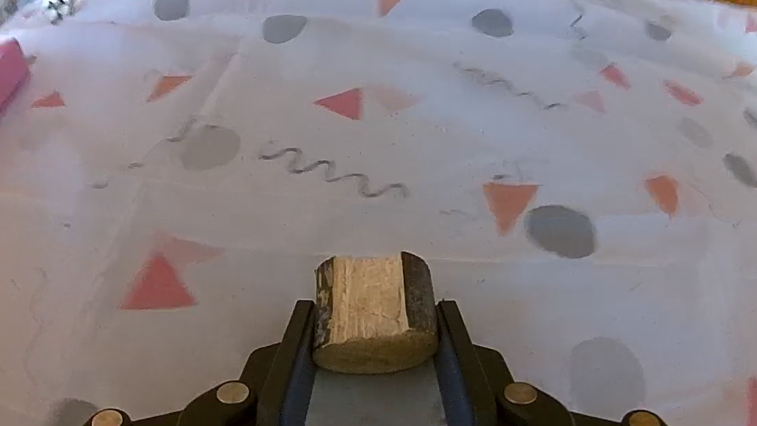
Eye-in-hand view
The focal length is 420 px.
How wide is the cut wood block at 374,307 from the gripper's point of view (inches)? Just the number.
1.2
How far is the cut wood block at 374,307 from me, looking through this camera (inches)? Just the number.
4.0
